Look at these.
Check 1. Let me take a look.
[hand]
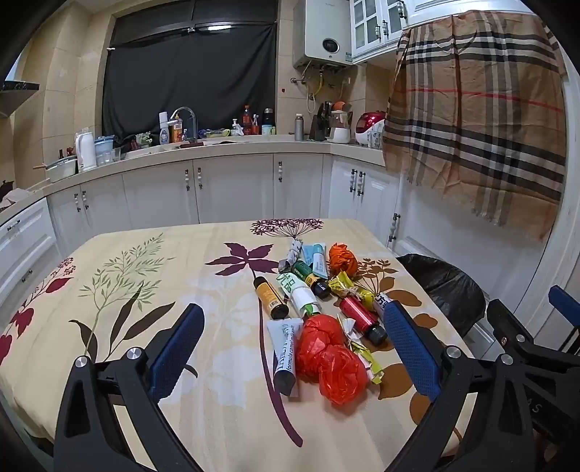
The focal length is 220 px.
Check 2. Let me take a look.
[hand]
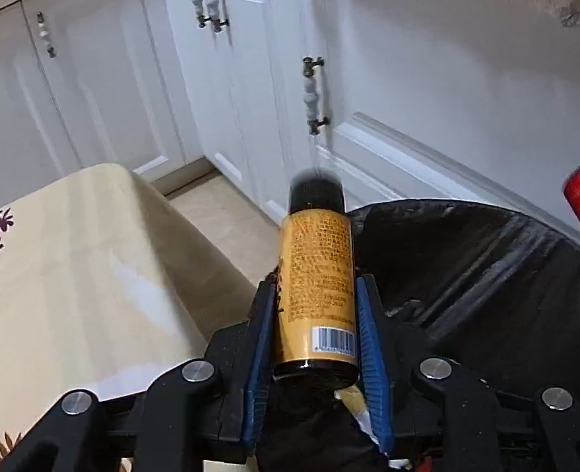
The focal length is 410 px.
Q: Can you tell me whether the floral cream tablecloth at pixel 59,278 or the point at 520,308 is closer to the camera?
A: floral cream tablecloth at pixel 59,278
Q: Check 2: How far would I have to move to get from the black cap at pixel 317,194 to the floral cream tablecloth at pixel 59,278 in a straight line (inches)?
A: 6.3
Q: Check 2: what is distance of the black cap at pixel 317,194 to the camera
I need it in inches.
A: 5.2
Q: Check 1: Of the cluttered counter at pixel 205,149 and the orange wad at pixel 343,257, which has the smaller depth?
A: orange wad
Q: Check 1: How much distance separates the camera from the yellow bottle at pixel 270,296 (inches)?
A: 10.5
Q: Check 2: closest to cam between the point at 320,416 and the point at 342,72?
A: point at 320,416
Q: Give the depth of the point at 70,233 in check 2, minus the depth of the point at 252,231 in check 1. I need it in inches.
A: -10.3
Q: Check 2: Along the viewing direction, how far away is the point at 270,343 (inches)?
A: 3.9
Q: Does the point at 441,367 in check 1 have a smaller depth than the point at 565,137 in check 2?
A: yes
